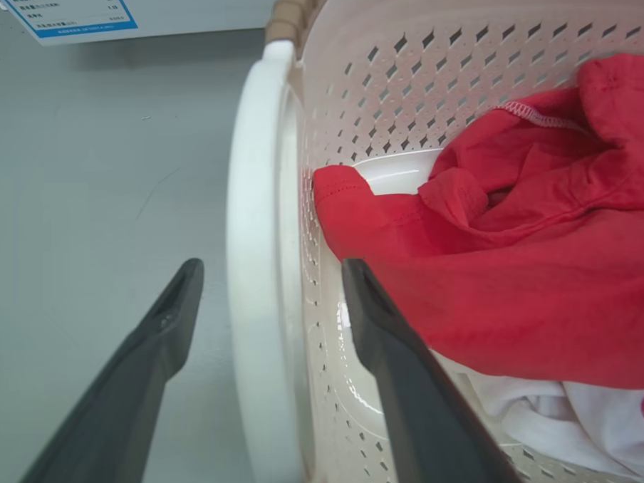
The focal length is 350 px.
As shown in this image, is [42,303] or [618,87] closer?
[618,87]

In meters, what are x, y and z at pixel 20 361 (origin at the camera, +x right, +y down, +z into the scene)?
(-0.208, 0.083, 0.206)

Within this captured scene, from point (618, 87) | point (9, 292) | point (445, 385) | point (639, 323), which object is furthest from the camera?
point (9, 292)

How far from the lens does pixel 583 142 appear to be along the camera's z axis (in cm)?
18.6

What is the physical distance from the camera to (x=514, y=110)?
203 millimetres

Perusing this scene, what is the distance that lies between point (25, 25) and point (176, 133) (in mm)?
117

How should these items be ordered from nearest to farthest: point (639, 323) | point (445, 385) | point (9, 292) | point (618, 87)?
1. point (445, 385)
2. point (639, 323)
3. point (618, 87)
4. point (9, 292)

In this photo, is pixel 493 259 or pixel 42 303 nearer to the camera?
pixel 493 259

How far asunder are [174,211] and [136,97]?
0.100 meters

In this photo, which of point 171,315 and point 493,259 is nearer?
point 171,315

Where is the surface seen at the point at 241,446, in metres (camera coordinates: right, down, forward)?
(-0.051, 0.133, 0.213)

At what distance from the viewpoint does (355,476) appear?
6.11 inches

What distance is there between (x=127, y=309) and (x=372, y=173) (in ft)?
0.616

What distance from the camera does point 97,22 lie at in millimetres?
210

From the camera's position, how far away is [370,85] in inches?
6.71

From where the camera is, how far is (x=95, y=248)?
9.02 inches

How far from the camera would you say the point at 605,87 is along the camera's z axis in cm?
17.6

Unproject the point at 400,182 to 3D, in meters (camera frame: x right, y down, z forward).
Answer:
(0.048, -0.036, 0.226)

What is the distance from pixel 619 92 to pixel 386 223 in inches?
4.76

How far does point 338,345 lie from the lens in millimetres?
195

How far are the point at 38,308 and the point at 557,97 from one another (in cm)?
34.2

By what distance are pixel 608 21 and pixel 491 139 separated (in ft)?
0.219

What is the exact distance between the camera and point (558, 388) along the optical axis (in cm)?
17.4
